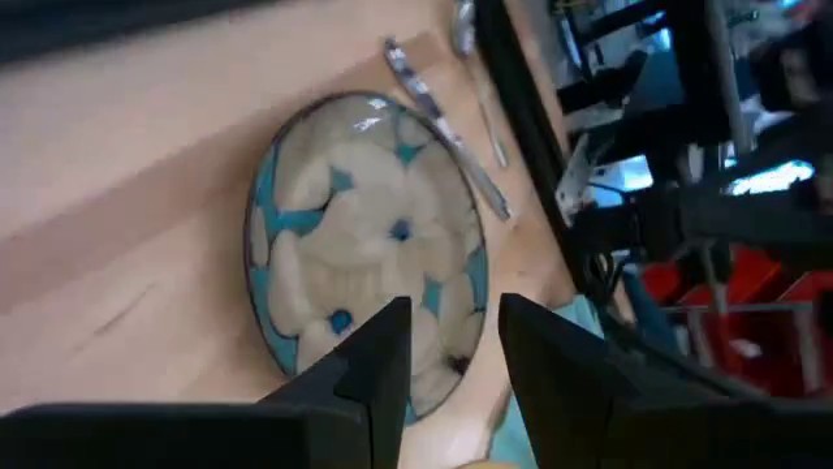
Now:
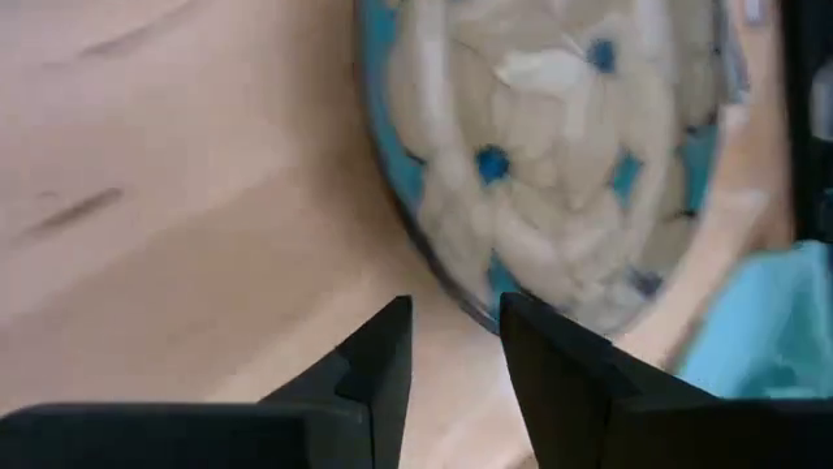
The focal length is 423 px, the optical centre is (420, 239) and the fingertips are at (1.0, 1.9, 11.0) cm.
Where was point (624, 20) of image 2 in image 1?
[411, 206]
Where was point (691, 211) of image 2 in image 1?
[481, 307]
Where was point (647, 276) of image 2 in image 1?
[458, 358]
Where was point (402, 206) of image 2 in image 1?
[286, 372]
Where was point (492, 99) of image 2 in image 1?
[333, 280]
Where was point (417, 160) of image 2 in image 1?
[292, 339]
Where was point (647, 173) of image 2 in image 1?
[444, 291]
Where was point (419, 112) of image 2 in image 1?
[288, 305]
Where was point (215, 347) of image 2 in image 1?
out of view
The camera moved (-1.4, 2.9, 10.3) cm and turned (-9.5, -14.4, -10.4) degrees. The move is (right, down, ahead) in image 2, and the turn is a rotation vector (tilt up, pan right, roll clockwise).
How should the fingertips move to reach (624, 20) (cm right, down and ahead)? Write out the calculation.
Same point in image 1: (411, 206)
Lens distortion: small
Corrected for the turn = (411, 206) rotated by (9.5, 14.4, 10.4) degrees = (533, 141)
Shift in y = 141 - 20 = 121 px
Pixels from centre = 141 - 239 = -98 px
Depth = (focal length * move down - pixels from centre * move ahead) / shift = (423 * 2.9 - (-98) * 10.3) / 121 = (1226.7 - (-1009.4)) / 121 = 2236.1 / 121 = 18.5 cm
Right of the camera = (x - centre x) * depth / focal length = (624 - 420) * 18.5 / 423 = 8.9 cm
Down from the camera = (y - centre y) * depth / focal length = (20 - 239) * 18.5 / 423 = -9.6 cm
From the fingertips = (right, down, depth) - fingertips = (8.9, -9.6, 18.5) - (1.0, 1.9, 11.0) = (7.9, -11.5, 7.5) cm
Between the fingers? no
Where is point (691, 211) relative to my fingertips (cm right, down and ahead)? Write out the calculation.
Same point in image 1: (481, 307)
Lens distortion: small
Corrected for the turn = (481, 307) rotated by (9.5, 14.4, 10.4) degrees = (586, 259)
Shift in x = 586 - 691 = -105 px
Pixels from centre = 586 - 420 = 166 px
Depth = (focal length * move right - pixels from centre * move ahead) / shift = (423 * (-1.4) - 166 * 10.3) / (-105) = (-592.2 - 1709.8) / (-105) = -2302 / (-105) = 21.9 cm
Right of the camera ≈ 14.2 cm
Down from the camera ≈ -1.4 cm
From the fingertips = (right, down, depth) - fingertips = (14.2, -1.4, 21.9) - (1.0, 1.9, 11.0) = (13.2, -3.3, 10.9) cm
Between the fingers? no
